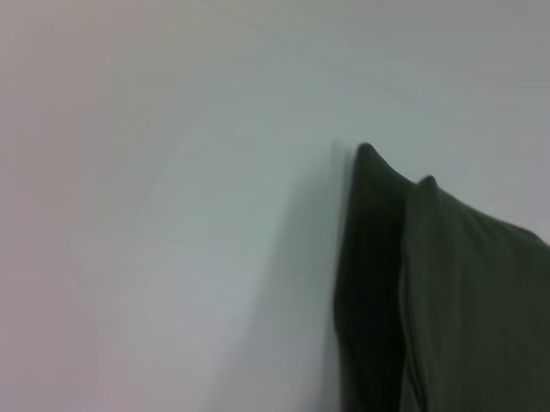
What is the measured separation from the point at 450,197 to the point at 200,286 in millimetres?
181

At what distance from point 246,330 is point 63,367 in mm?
75

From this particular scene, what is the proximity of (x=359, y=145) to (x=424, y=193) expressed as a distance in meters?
0.050

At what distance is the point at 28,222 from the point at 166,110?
98 mm

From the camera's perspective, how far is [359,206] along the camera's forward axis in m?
0.299

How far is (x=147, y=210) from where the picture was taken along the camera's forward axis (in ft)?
0.796

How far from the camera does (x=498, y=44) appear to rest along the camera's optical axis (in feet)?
1.629

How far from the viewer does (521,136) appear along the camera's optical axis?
421 millimetres

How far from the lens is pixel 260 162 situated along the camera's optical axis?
0.290m

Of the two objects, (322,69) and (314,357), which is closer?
(314,357)

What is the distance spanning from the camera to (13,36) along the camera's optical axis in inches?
10.46

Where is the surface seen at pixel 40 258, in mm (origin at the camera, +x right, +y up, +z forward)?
(-91, -20, 211)

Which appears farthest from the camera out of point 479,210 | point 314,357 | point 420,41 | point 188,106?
point 420,41

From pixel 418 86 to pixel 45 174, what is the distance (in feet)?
0.922

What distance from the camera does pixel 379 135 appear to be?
34.7 centimetres

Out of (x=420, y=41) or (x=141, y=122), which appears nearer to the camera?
(x=141, y=122)

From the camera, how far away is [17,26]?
0.270 m

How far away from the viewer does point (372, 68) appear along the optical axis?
387 millimetres

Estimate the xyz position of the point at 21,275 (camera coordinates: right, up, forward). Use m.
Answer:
(-0.096, -0.026, 0.204)

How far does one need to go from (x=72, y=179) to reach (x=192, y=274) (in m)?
0.068

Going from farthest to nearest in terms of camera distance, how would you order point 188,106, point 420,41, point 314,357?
point 420,41 > point 188,106 > point 314,357

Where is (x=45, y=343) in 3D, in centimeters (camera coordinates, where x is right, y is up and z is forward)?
(-8.2, -5.0, 19.5)

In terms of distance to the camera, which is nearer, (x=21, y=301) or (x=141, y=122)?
(x=21, y=301)
